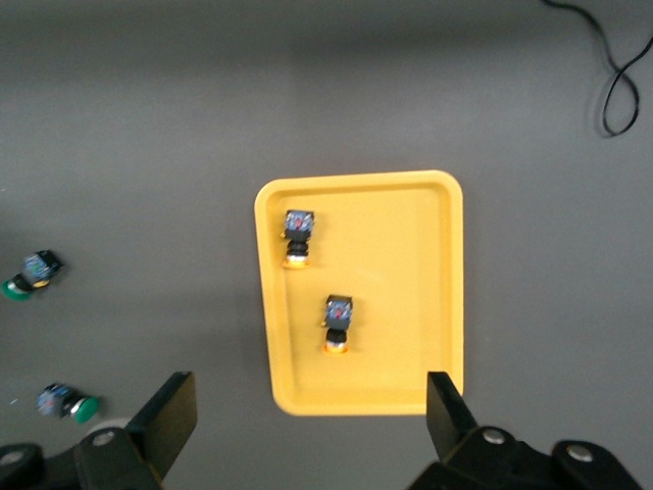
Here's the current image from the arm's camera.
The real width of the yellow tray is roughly 26.6 centimeters.
